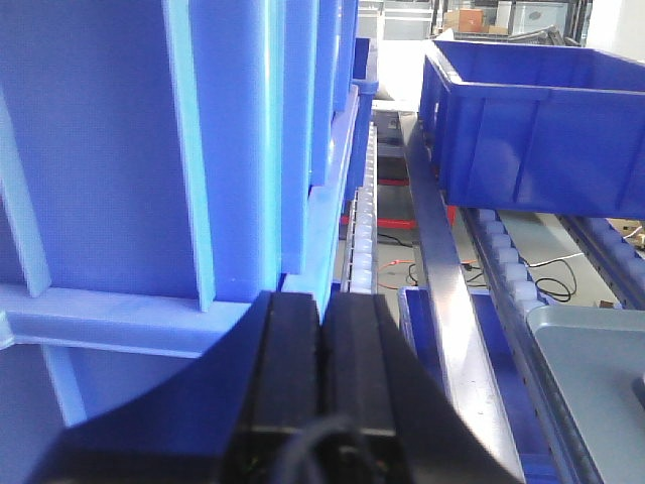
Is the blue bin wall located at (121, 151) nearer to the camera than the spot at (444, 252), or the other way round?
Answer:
the blue bin wall located at (121, 151)
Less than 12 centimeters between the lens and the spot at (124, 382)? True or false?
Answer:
false
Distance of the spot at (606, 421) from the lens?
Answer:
approximately 35.7 centimeters
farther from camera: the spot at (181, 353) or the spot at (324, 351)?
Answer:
the spot at (181, 353)
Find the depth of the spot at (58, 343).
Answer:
approximately 19.9 centimeters
